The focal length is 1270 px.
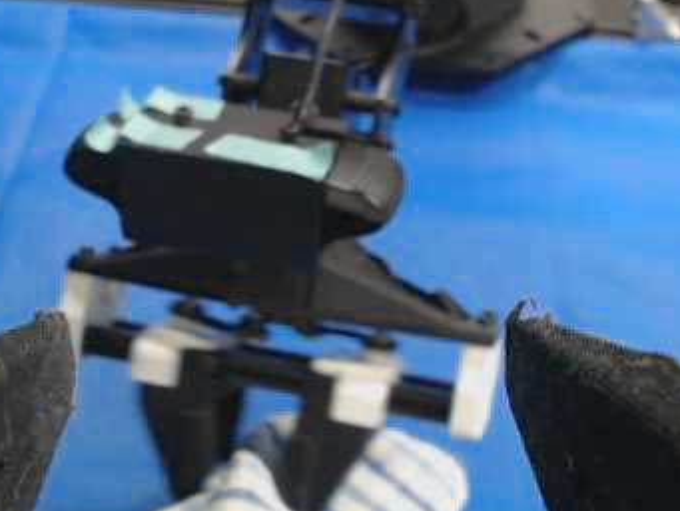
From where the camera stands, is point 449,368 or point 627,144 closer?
point 449,368

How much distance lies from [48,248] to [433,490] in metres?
0.251

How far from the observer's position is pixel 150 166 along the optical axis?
33.4cm

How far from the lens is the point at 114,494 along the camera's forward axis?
49.0cm

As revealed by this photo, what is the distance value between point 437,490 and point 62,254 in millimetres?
243

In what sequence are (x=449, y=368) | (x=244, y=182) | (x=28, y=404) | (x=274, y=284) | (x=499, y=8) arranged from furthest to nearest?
(x=499, y=8), (x=449, y=368), (x=274, y=284), (x=244, y=182), (x=28, y=404)

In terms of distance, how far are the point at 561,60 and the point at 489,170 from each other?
11.9cm

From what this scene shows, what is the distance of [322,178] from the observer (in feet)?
1.059

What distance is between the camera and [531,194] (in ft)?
2.147

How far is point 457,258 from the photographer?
2.008ft

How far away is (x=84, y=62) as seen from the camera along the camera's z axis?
732 mm

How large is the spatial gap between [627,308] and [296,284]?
0.264 metres

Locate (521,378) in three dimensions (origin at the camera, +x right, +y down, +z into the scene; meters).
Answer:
(0.022, 0.015, 0.158)

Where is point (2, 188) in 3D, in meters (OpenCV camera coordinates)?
(-0.170, -0.034, 0.636)

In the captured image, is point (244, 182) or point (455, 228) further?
point (455, 228)

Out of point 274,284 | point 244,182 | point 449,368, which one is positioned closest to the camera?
point 244,182

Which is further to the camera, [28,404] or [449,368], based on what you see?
[449,368]

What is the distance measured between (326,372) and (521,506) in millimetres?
152

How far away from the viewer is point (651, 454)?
114mm

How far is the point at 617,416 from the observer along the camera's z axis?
12.3cm

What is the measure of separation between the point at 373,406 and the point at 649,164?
1.140 ft

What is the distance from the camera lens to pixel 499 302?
590mm

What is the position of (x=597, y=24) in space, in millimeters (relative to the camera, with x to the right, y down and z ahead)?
(158, -141, 794)
